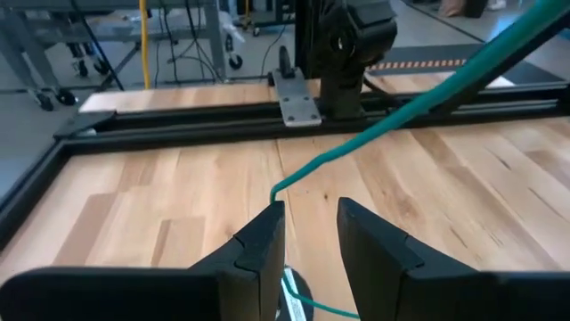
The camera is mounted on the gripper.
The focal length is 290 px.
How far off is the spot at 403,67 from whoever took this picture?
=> It's about 239.3 centimetres away.
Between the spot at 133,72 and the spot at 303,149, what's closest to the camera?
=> That would be the spot at 303,149.
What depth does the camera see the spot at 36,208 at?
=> About 30.5 centimetres.
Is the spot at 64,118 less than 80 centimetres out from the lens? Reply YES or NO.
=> NO.
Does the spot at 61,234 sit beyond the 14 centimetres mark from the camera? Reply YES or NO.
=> YES.
